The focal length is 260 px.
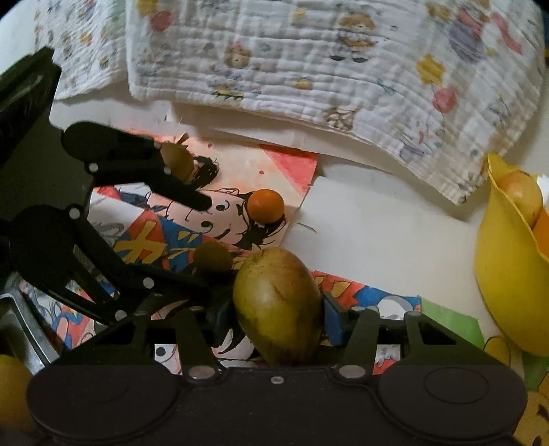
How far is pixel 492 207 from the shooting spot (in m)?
0.158

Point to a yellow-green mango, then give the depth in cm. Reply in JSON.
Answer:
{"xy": [280, 305], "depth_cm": 11.9}

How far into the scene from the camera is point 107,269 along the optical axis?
0.118 m

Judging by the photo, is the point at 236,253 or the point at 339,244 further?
the point at 339,244

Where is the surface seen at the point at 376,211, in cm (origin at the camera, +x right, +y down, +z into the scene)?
(10.8, -2.8, 26.5)

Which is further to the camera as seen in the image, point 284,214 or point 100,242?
point 284,214

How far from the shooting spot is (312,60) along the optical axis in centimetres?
20.5

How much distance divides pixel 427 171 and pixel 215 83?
0.245m

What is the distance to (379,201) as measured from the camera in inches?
10.95

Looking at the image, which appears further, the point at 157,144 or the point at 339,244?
the point at 339,244

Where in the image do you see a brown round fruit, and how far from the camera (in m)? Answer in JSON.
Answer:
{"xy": [176, 159], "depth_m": 0.258}

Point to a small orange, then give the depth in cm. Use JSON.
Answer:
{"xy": [266, 205], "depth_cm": 22.8}

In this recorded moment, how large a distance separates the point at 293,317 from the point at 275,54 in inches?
9.49

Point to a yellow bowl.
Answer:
[507, 274]

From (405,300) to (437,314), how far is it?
1.28 inches

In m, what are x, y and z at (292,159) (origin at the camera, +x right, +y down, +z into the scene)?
(0.018, -0.096, 0.306)

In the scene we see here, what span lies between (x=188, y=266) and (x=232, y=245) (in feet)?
0.138

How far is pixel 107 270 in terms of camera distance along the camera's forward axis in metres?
0.118

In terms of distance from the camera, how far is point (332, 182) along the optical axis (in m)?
0.299

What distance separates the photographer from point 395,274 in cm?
20.5

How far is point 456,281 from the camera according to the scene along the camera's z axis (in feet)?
0.651
